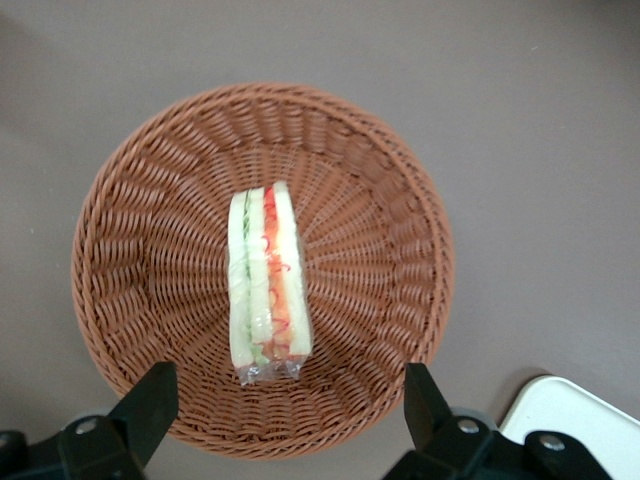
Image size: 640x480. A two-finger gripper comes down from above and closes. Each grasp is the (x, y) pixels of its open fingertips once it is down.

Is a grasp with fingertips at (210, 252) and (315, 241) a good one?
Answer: Yes

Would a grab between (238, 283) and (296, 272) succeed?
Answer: No

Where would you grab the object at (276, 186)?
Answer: [[215, 286], [319, 271]]

